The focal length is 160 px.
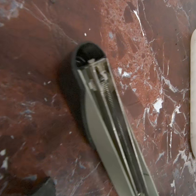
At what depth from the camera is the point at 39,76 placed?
4.18 inches

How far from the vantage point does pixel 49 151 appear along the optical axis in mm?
107

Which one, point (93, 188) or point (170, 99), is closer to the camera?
point (93, 188)

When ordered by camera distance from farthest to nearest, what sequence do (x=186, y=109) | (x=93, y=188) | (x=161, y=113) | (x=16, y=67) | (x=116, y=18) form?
(x=186, y=109), (x=161, y=113), (x=116, y=18), (x=93, y=188), (x=16, y=67)

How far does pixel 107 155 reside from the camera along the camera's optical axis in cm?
11.4

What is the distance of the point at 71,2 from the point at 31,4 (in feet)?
0.094

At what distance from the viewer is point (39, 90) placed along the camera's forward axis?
0.106 m

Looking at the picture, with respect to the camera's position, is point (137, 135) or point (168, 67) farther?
point (168, 67)

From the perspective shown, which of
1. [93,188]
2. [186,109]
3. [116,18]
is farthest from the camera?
[186,109]

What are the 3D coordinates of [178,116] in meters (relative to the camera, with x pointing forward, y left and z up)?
(0.213, -0.116, -0.025)

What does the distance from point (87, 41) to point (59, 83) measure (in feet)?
0.130

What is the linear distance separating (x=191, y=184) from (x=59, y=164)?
0.733ft

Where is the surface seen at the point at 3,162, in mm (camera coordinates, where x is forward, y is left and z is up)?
(94, 47, -31)

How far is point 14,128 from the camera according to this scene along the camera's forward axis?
0.097 meters

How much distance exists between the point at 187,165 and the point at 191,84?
0.118m

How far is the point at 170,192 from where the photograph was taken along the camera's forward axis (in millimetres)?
190

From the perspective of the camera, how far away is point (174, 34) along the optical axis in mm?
220

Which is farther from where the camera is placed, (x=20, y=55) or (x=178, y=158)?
(x=178, y=158)

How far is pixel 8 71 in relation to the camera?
0.097m

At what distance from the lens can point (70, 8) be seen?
0.397ft

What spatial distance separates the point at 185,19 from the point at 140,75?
0.552 ft

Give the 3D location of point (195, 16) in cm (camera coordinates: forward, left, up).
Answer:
(28.1, -19.1, 15.0)

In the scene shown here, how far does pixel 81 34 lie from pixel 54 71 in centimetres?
3.5
